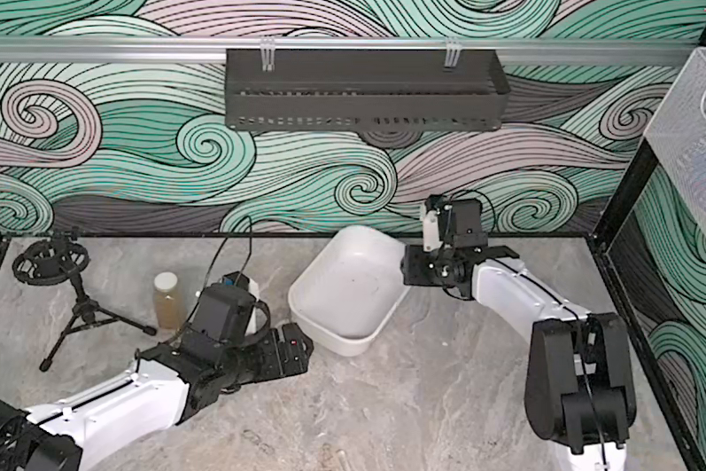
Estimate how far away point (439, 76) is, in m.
0.967
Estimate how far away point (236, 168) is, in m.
1.167
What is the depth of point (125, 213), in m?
1.241
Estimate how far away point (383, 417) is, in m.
0.994
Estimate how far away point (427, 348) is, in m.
1.078
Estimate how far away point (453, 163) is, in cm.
116.6
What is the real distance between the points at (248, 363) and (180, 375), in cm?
15.2
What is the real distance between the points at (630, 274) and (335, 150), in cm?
60.2
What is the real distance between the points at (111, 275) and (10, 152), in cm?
28.2
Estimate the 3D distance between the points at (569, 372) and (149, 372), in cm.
42.6
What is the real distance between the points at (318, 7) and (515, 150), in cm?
43.9
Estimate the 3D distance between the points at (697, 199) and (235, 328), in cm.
65.1
